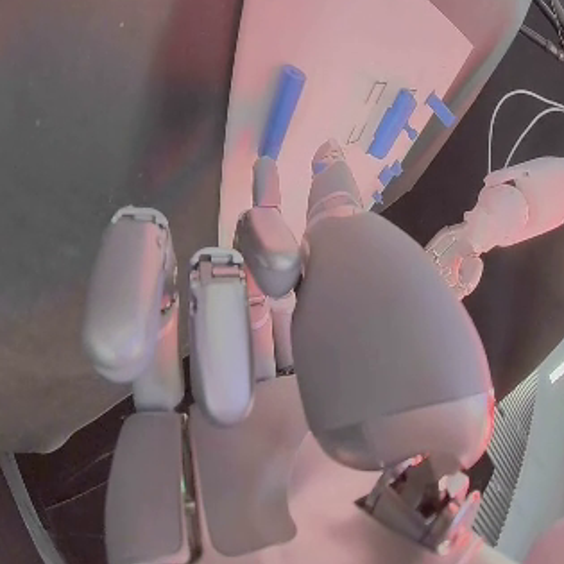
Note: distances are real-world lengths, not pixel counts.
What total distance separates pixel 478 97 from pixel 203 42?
826mm

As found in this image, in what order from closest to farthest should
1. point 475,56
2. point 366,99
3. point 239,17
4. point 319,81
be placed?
point 239,17 → point 319,81 → point 366,99 → point 475,56

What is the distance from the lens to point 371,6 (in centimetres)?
10.0

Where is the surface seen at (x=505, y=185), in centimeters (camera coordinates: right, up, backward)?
(38.8, 12.0, -28.7)

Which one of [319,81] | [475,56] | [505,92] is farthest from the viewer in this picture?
[505,92]

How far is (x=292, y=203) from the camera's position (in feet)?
0.796

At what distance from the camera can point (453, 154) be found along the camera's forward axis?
2.028ft

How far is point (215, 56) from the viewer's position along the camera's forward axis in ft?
0.289

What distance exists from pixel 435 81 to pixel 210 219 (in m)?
0.311

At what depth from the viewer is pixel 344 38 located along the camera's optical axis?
113mm

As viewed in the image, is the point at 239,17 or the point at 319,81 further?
the point at 319,81

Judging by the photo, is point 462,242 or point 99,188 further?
point 462,242

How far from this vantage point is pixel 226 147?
0.427 ft

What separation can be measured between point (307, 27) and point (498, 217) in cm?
39.5

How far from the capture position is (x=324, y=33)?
10.3cm

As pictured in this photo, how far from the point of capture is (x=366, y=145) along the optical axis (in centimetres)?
21.0

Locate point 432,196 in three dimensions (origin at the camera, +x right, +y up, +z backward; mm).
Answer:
(542, 236, -735)

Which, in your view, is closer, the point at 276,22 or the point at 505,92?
the point at 276,22

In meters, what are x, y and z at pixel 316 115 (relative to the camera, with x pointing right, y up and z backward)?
(0.023, 0.097, -0.156)

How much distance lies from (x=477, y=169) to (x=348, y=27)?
769 millimetres

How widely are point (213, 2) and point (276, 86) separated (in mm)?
55

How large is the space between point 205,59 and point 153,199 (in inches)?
2.80

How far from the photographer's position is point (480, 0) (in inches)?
5.39
